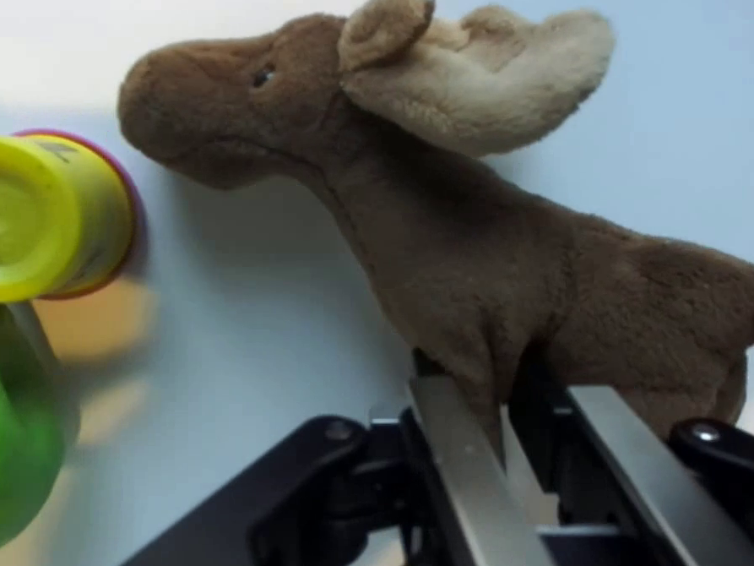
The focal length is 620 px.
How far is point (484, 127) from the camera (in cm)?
12.6
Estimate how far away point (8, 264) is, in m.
0.144
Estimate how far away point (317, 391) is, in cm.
21.8
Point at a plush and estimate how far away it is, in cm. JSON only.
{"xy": [358, 103], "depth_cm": 14.1}
